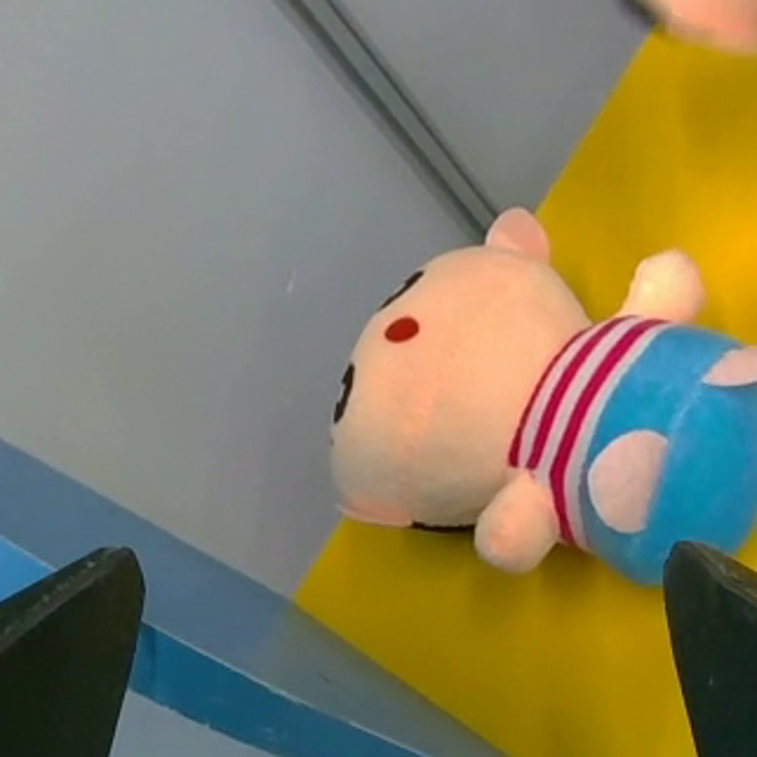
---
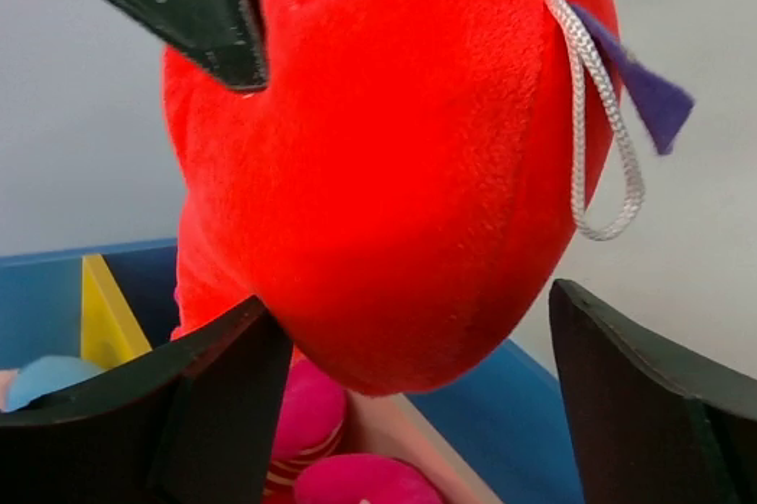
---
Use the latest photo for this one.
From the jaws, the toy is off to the left as seen in the photo.
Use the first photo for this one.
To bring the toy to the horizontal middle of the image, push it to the left.
